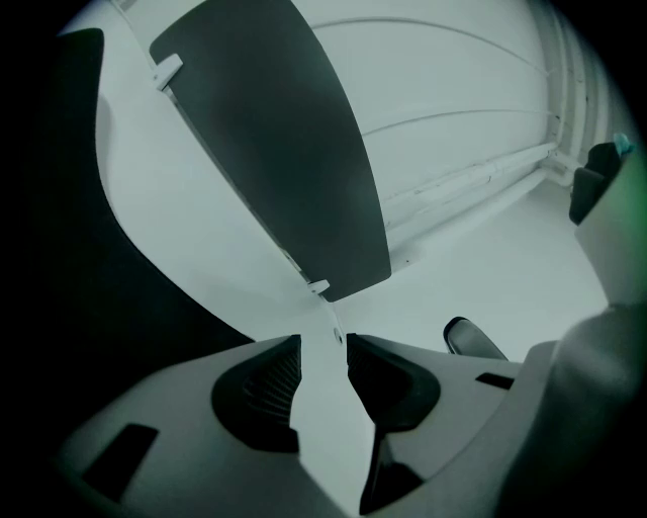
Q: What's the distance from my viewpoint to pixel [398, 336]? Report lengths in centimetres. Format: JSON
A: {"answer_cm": 49.7}
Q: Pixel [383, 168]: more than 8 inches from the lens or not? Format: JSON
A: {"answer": true}
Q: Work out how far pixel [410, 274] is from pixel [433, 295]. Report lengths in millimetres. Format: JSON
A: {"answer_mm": 121}
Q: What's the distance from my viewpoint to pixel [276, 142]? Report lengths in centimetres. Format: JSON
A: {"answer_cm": 20.0}
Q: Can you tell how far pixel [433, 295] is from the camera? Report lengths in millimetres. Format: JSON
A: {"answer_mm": 498}
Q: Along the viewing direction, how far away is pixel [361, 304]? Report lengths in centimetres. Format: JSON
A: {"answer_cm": 56.3}
